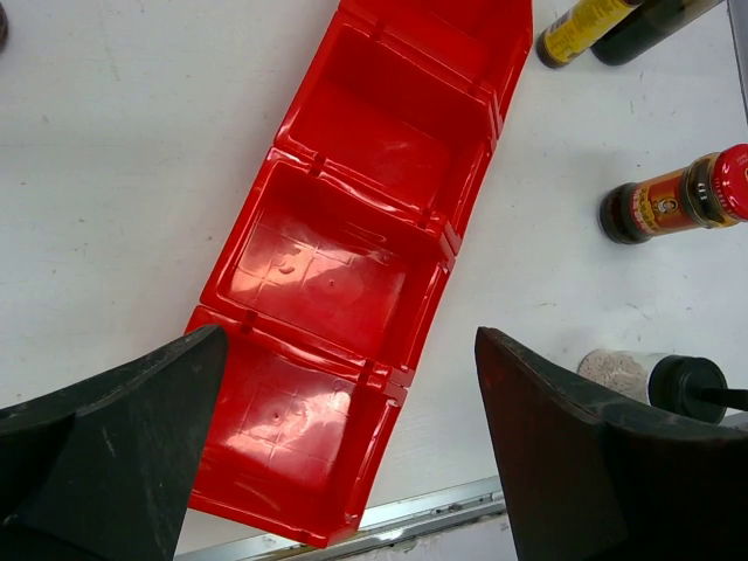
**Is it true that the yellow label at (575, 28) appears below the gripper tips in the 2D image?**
No.

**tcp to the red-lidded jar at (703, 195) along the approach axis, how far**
0.224 m or so.

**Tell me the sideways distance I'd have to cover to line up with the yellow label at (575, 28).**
Approximately 0.207 m to the right.

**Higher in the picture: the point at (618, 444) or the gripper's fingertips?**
In the picture, the gripper's fingertips appear higher than the point at (618, 444).

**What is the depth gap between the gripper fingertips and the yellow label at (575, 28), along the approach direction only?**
Looks like 0.393 m.

